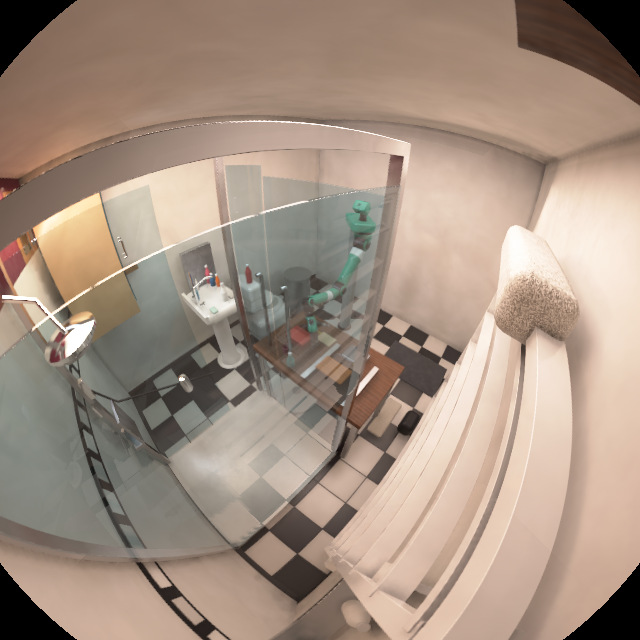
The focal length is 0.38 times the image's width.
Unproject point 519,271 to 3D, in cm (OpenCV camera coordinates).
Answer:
(45.6, -11.1, 41.4)

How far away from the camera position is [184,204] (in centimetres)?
183.7

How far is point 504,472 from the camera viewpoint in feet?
0.845

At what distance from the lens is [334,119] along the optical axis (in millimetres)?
2323

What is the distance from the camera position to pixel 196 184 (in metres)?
1.821

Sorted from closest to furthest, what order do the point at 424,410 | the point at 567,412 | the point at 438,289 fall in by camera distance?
1. the point at 567,412
2. the point at 424,410
3. the point at 438,289

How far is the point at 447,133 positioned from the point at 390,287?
2.118 m

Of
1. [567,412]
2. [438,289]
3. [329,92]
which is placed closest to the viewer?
[567,412]

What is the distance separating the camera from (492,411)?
0.579 meters

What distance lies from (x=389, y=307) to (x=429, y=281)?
30.81 inches

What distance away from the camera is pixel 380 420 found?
2.145 m

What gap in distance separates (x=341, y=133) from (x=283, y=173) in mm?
2704

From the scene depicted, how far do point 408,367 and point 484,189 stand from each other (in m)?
2.160

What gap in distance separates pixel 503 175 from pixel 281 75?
2152 mm

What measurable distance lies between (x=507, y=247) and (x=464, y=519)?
0.918 m

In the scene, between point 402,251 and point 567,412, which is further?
point 402,251

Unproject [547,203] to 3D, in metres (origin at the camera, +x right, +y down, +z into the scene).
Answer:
(1.673, -0.857, 1.066)

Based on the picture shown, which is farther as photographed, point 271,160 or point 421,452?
point 271,160

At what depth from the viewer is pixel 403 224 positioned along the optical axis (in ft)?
8.585

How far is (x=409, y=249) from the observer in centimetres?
273.8

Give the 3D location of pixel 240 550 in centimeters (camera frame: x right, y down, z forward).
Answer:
(-62.6, 181.6, 121.6)

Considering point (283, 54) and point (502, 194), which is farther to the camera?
point (502, 194)

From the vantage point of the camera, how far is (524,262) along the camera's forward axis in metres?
0.434
